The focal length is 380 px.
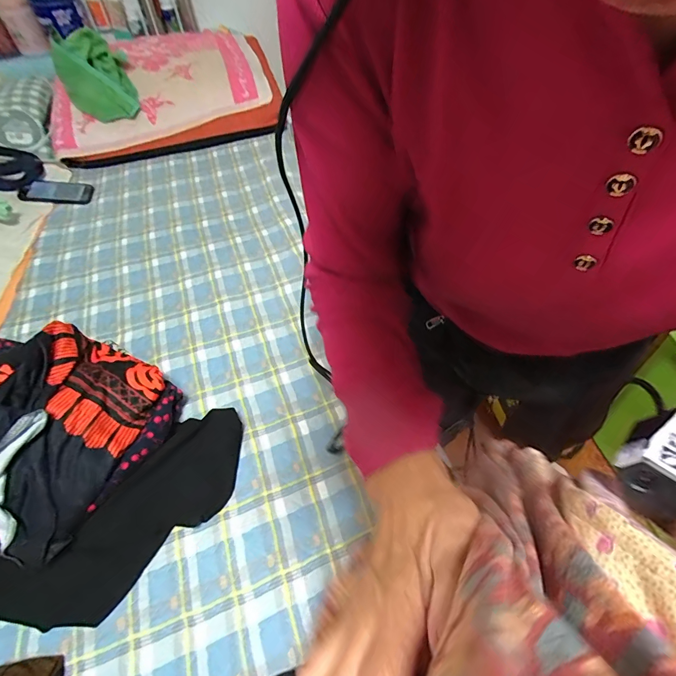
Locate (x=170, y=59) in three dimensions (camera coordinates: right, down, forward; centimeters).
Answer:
(-55.4, -92.3, 127.3)

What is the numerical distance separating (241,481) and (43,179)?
1.044m

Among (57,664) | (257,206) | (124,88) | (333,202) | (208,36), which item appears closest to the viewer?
(333,202)

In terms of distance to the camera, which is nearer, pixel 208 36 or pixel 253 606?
pixel 253 606

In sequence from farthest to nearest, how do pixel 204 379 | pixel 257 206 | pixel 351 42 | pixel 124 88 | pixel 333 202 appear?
pixel 124 88 → pixel 257 206 → pixel 204 379 → pixel 333 202 → pixel 351 42

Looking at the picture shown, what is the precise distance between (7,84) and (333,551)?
65.83 inches

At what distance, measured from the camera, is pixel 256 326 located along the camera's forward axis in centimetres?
77.7

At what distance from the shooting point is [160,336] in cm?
77.4

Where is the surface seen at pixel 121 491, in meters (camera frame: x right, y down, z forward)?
(-0.309, 0.219, 0.550)

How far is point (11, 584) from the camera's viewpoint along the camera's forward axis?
49.3 cm

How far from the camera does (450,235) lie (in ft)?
0.897

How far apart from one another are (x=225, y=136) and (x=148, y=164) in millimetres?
250

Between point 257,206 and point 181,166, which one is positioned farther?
point 181,166

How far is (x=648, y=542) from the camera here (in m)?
0.141

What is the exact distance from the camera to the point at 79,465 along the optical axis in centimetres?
51.6

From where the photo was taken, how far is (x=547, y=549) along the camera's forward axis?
6.84 inches

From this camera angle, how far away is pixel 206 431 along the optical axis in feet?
1.994

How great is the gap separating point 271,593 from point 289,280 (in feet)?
1.892

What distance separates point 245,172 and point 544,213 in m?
1.078

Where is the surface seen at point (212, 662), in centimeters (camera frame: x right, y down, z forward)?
(-15.0, 38.9, 46.1)

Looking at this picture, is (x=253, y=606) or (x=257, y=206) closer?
(x=253, y=606)

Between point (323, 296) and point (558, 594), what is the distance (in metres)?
0.261

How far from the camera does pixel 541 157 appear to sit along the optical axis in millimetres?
198
